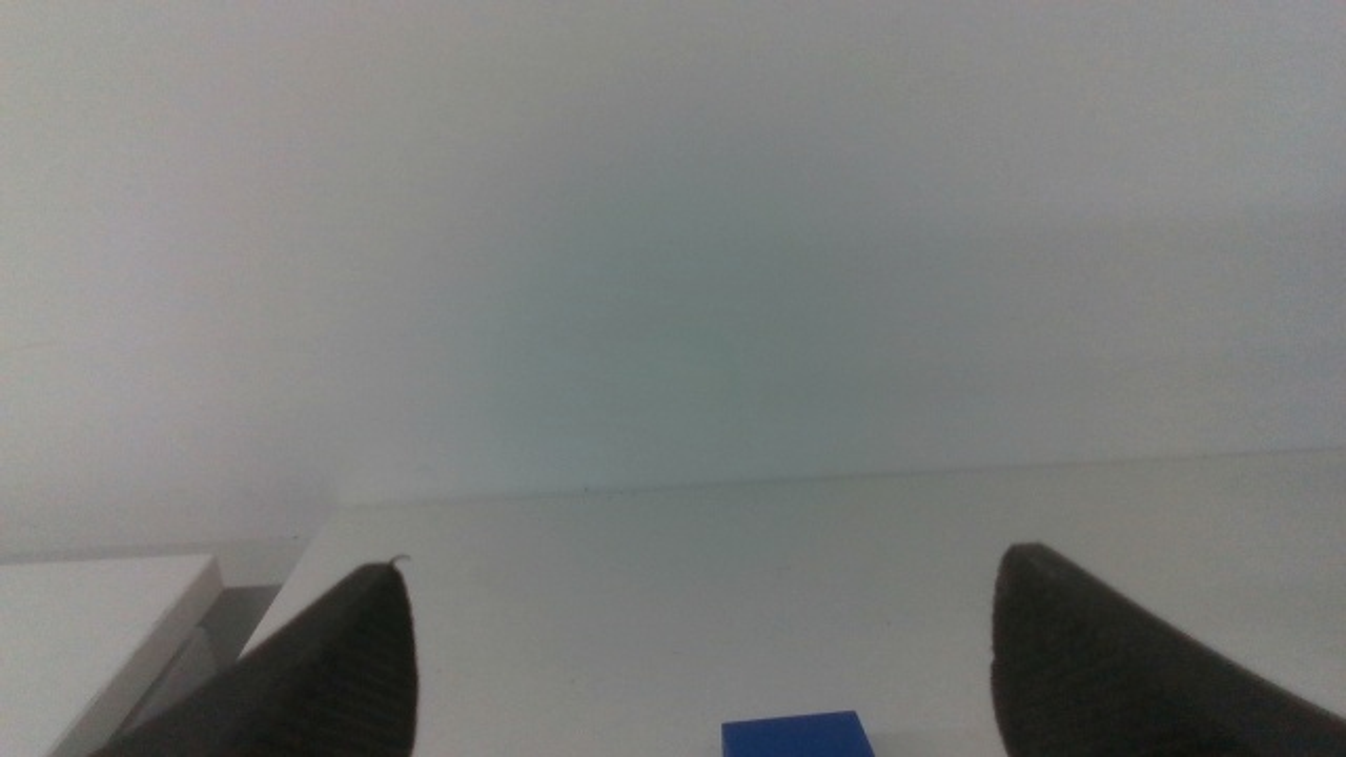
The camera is 0.291 meters above the table.
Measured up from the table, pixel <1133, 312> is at 0.109 meters.
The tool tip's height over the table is 0.222 meters.
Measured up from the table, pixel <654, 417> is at 0.051 meters.
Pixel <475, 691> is 0.000 meters above the table.
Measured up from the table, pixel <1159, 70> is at 0.260 meters.
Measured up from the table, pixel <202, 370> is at 0.099 meters.
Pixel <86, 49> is 0.297 meters above the table.
